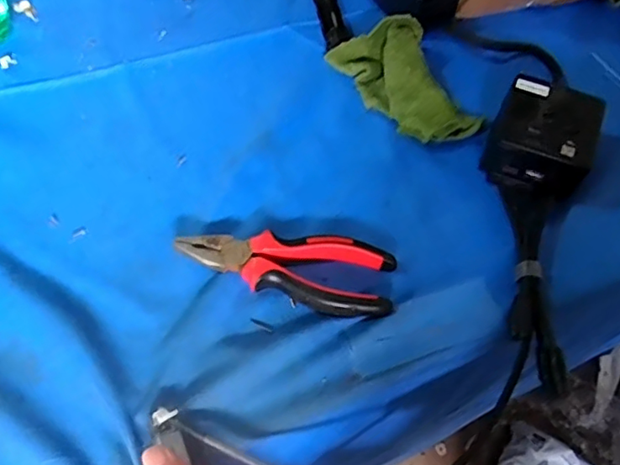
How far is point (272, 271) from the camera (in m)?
0.399
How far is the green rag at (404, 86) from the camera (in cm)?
49.3
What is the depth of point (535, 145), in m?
0.428
